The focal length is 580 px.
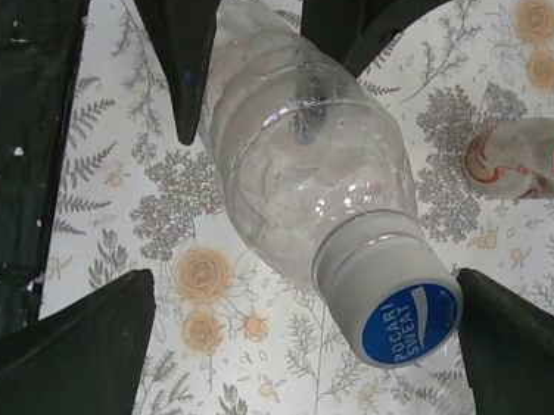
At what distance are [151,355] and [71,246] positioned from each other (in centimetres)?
9.6

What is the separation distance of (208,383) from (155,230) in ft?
0.39

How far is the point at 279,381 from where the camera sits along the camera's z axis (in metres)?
0.43

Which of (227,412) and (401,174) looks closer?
(401,174)

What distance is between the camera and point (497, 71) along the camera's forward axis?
44.5 centimetres

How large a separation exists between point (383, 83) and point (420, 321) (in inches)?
12.98

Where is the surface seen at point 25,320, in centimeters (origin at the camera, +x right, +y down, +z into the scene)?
(-17.8, 8.0, 41.9)

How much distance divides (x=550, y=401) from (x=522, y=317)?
0.066 feet

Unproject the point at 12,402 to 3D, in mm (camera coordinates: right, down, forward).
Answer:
(-37, 27, 82)

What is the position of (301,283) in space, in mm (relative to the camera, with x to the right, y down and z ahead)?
(7, 23, 173)

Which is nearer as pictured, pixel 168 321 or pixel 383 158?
pixel 383 158

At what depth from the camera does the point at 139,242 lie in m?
0.42

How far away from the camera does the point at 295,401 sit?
0.43 meters

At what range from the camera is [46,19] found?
418mm

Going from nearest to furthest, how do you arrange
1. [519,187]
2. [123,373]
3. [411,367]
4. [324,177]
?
[123,373] → [324,177] → [519,187] → [411,367]

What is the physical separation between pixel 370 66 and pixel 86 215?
0.772 ft

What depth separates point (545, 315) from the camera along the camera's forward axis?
0.11 m

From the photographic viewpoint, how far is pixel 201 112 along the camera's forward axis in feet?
0.81

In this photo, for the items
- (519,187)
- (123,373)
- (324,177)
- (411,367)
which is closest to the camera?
(123,373)

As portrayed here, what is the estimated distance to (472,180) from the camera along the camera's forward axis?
1.407 feet

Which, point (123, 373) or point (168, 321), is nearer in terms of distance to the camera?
point (123, 373)

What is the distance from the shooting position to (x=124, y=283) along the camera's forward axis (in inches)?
5.29

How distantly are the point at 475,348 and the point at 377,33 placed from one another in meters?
0.15
